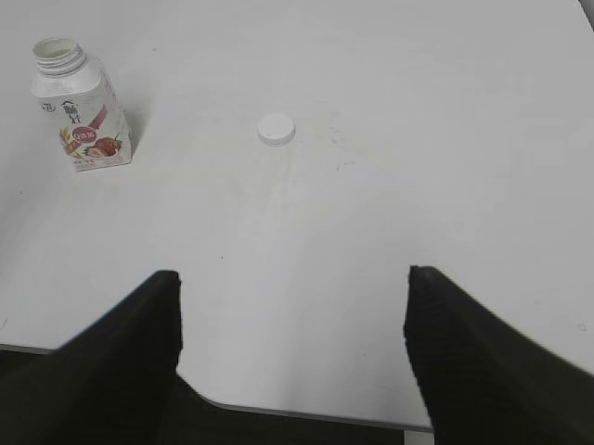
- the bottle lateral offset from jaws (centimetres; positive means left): 18
